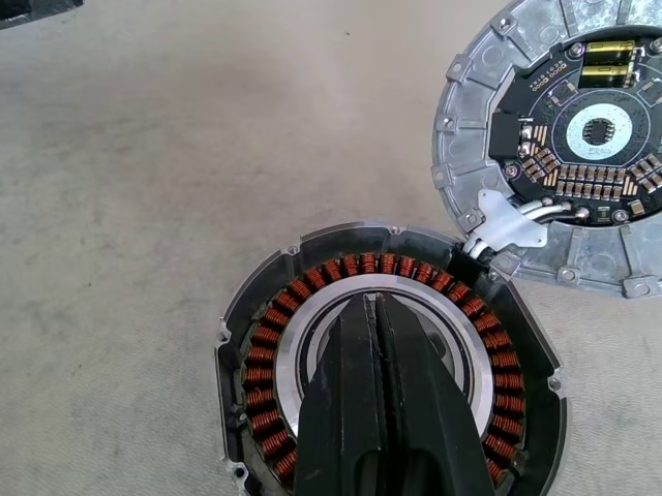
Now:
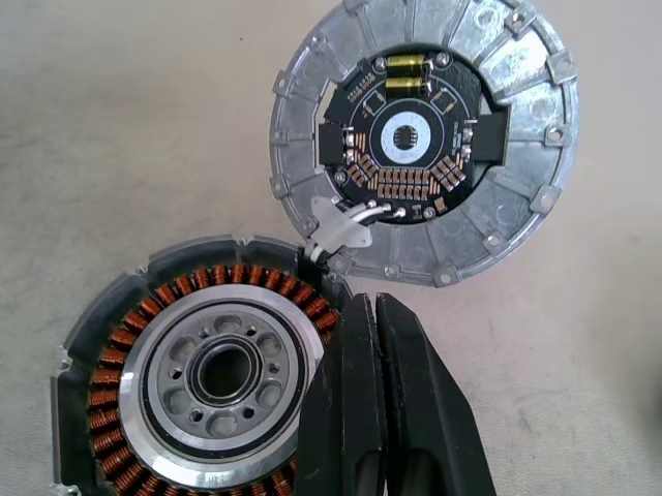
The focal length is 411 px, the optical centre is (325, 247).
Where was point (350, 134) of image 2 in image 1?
[527, 126]
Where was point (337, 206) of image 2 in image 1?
[508, 201]
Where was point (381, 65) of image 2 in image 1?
[577, 51]
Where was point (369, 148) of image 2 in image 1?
[551, 141]
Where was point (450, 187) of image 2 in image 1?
[652, 189]
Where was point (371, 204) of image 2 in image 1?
[547, 201]
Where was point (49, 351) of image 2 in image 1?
[182, 332]
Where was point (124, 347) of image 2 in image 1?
[276, 327]
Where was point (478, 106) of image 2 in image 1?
out of view
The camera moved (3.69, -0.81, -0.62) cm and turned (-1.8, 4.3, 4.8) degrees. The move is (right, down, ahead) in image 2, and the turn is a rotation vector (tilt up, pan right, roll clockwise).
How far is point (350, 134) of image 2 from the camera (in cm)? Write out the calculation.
In image 1: (527, 126)
Lens distortion: small
Without the rotation = (527, 126) rotated by (1.8, -4.3, -4.8) degrees = (481, 101)
Disparity in x = 481 - 350 = 131 px
Pixels from centre = 481 - 325 = 156 px
Depth = (focal length * move right - pixels from centre * move ahead) / disparity = (411 * 3.69 - 156 * (-0.62)) / 131 = (1516.59 - (-96.72)) / 131 = 1613.31 / 131 = 12.3 cm
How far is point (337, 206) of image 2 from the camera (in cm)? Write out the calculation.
In image 1: (508, 201)
Lens distortion: small
Without the rotation = (508, 201) rotated by (1.8, -4.3, -4.8) degrees = (468, 176)
Disparity in x = 468 - 337 = 131 px
Pixels from centre = 468 - 325 = 143 px
Depth = (focal length * move right - pixels from centre * move ahead) / disparity = (411 * 3.69 - 143 * (-0.62)) / 131 = (1516.59 - (-88.66)) / 131 = 1605.25 / 131 = 12.3 cm
